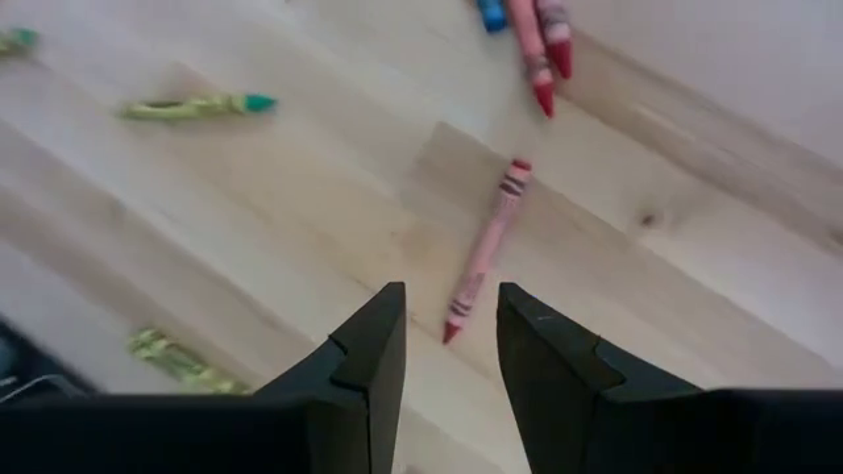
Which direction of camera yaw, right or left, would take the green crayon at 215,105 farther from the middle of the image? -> right
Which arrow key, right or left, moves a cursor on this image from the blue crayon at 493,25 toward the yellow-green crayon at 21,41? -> left
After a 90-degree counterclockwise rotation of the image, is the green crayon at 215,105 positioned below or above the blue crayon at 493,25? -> below
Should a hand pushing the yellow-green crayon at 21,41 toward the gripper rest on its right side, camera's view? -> no
